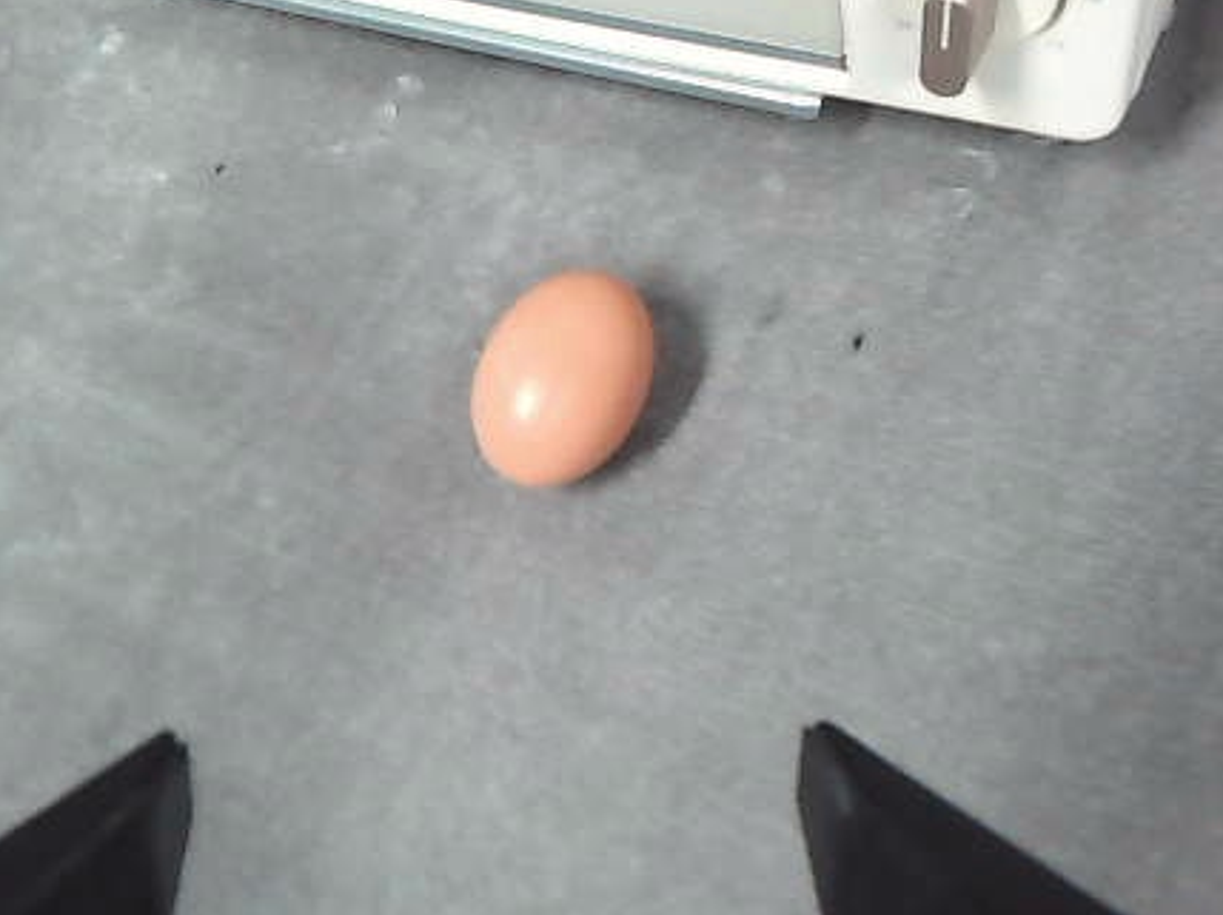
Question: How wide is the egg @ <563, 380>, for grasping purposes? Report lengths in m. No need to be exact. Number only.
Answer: 0.04

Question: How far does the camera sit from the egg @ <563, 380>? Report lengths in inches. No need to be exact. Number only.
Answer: 12

